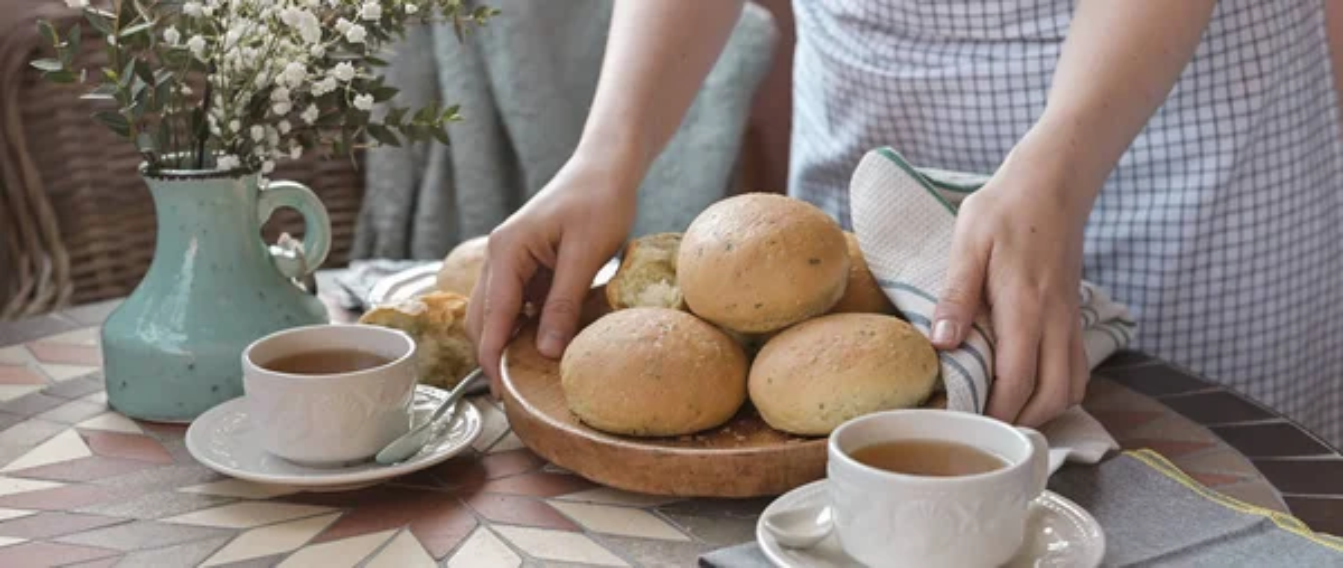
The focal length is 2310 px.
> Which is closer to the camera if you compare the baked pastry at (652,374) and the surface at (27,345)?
the baked pastry at (652,374)
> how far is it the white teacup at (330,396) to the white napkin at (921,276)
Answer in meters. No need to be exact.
approx. 0.3 m
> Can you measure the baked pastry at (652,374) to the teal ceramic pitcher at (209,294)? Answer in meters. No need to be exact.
approx. 0.3 m
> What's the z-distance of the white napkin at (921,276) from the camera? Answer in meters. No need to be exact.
approx. 1.4 m
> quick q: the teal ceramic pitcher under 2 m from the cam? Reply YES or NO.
YES
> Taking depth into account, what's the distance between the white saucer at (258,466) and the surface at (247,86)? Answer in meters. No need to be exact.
approx. 0.2 m
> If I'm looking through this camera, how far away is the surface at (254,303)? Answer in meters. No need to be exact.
approx. 1.4 m
